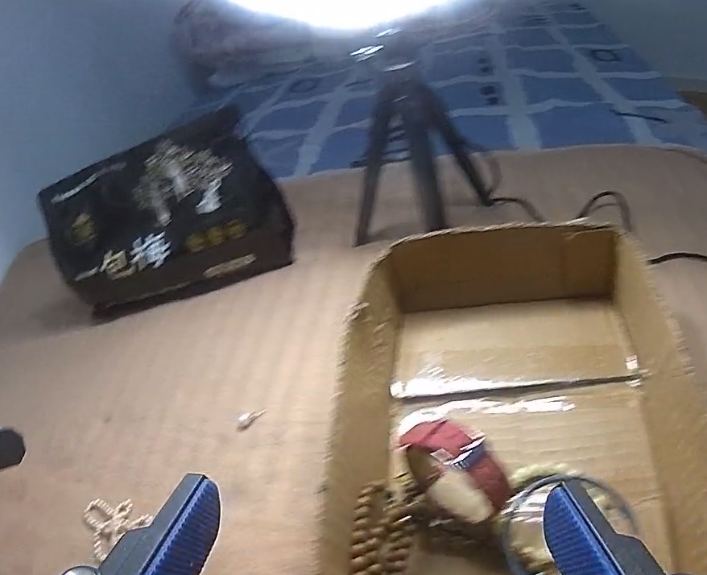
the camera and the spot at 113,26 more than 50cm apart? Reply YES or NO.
YES.
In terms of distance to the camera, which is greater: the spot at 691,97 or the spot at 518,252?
spot at 691,97
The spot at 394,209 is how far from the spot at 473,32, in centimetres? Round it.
75
